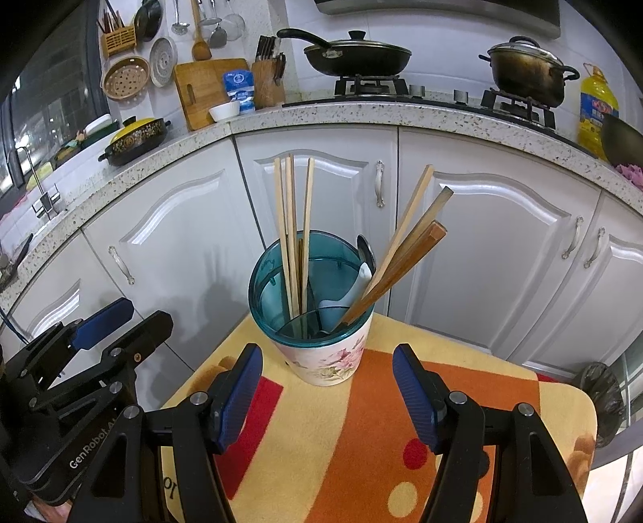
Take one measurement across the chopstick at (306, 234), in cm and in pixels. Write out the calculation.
True size: about 17.2 cm
Edge pixels: (302, 314), (311, 157)
Size in the image = sqrt((311 - 302)^2 + (314 - 157)^2) = 157 px
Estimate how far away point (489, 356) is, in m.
0.271
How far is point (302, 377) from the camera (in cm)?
27.9
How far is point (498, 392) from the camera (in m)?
0.234
